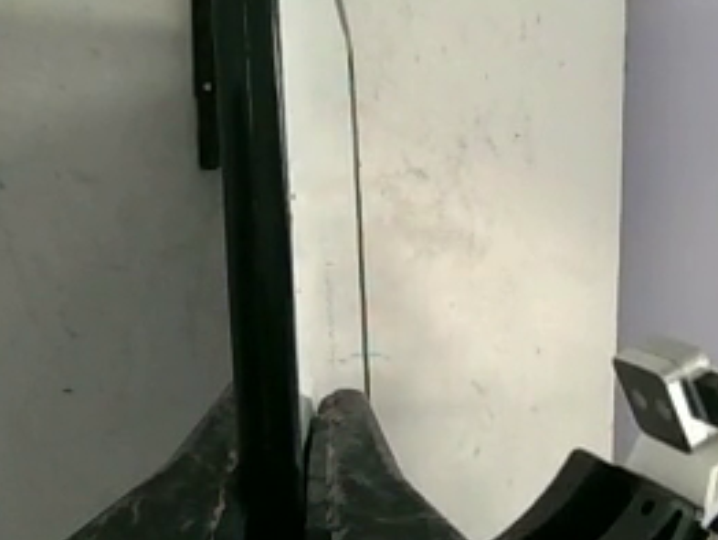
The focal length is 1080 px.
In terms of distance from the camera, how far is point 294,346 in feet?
0.323

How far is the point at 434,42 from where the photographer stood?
0.584 meters

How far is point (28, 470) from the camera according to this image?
35.0 cm

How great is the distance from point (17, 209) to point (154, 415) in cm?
9.8

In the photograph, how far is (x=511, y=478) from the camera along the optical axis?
66.5 centimetres

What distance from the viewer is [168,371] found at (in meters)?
0.406

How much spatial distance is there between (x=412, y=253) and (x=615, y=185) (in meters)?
0.318

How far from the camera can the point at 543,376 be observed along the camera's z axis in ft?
2.321

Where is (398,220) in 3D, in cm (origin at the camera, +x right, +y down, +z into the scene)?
(2.0, -2.5, 55.0)

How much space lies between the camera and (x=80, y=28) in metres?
0.370

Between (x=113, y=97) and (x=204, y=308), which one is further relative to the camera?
(x=204, y=308)

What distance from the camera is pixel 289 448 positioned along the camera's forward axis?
99mm

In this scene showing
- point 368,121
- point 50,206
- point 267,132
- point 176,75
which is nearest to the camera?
point 267,132

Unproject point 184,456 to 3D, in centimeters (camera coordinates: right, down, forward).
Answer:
(-1.9, 2.0, 11.5)

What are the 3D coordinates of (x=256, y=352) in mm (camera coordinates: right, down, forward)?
(-9, 7, 97)

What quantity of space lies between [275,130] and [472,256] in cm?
53.0

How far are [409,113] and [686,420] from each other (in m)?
0.214

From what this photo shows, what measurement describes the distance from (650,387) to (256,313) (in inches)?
14.98

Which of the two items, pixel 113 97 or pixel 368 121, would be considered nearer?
pixel 113 97

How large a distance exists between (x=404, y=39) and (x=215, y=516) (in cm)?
48.4

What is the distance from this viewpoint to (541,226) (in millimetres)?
704

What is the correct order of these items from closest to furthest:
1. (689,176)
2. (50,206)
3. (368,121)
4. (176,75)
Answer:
(50,206), (176,75), (368,121), (689,176)

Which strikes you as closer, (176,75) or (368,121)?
(176,75)
